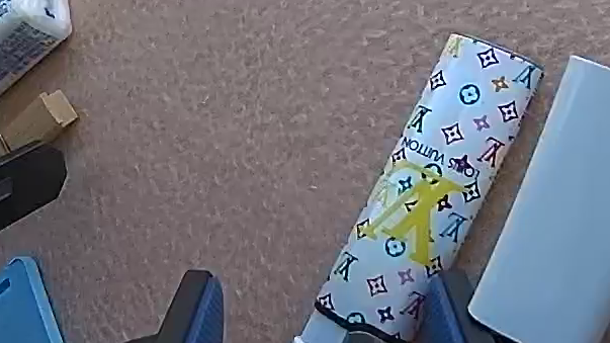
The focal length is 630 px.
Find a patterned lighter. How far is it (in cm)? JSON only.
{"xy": [456, 139], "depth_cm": 12.9}
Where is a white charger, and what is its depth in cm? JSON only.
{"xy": [608, 152], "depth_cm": 9.3}
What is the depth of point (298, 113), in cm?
15.8
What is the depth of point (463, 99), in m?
0.130
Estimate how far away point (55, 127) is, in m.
0.190
